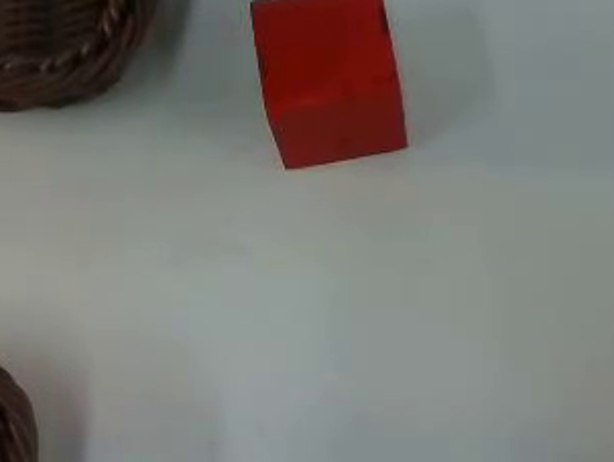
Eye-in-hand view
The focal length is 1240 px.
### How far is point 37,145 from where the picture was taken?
0.508 m

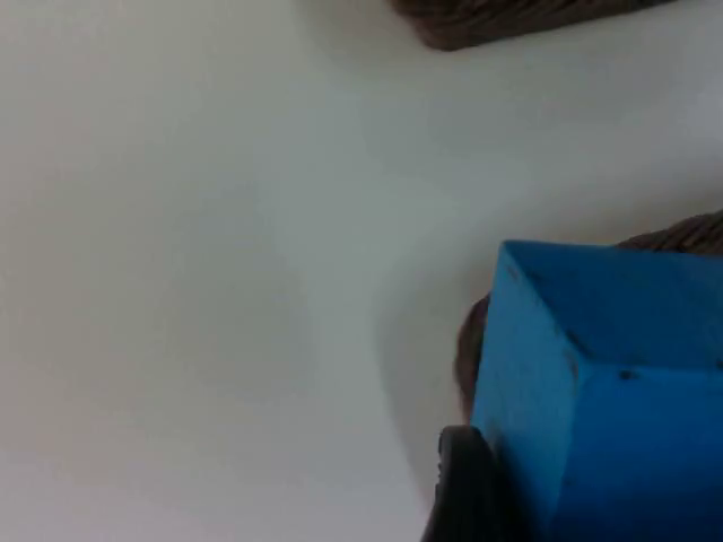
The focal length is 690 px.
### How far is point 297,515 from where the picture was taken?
0.305 m

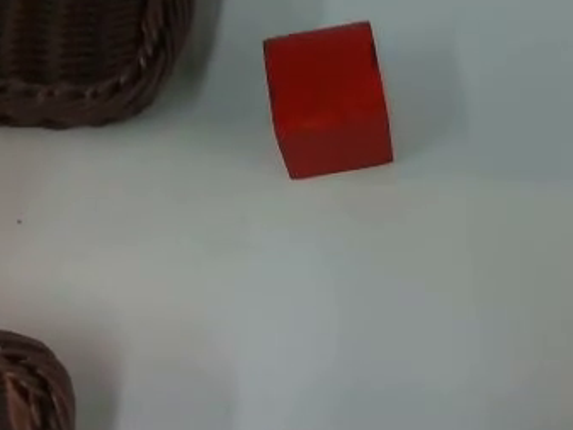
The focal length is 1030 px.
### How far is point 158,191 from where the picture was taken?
0.495 m

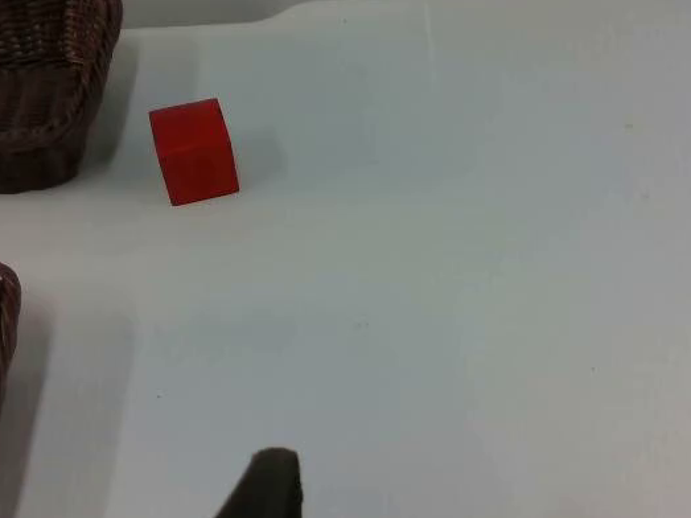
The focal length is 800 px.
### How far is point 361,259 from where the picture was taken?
0.527 m

